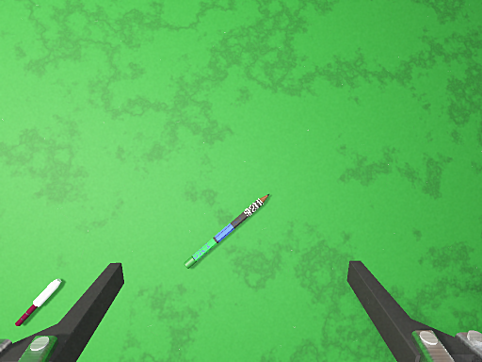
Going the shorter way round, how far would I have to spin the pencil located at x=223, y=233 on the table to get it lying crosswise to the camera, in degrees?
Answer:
40°.
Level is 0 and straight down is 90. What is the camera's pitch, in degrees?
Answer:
81°.
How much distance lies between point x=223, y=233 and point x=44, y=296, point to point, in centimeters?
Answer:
22 centimeters.
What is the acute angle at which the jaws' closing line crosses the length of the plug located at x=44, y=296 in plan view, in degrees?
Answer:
49°.
